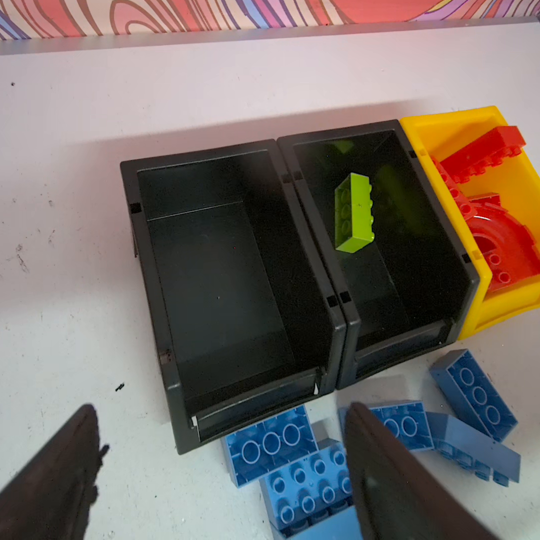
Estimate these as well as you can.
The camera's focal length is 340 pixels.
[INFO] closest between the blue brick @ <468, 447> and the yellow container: the blue brick
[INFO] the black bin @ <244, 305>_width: 4.6 inches
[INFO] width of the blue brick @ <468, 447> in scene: 1.1 inches
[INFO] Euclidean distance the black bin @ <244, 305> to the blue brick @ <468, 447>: 7.7 inches
